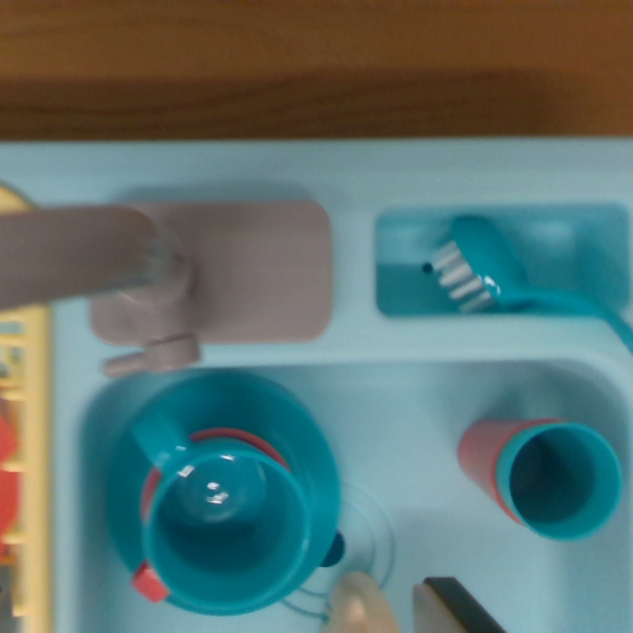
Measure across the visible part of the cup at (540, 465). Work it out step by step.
Actual size ≈ 4.1 cm
Edges: (540, 420), (540, 534)
Size in pixels = 534 − 420 = 114 px
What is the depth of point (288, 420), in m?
0.339
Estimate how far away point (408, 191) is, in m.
0.293
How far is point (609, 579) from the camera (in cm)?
31.2
